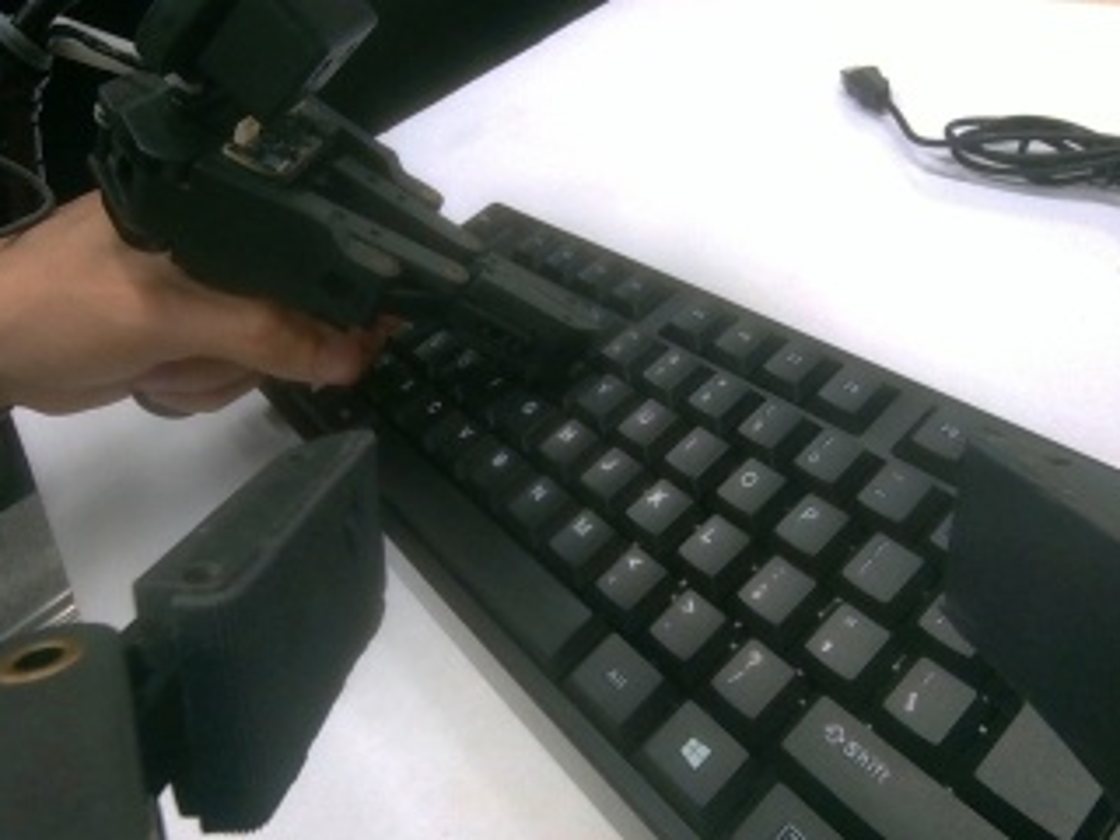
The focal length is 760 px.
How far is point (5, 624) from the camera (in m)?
1.161
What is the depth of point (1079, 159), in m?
0.266
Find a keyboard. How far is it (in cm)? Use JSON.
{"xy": [670, 516], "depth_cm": 19.2}
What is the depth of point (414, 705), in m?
0.198
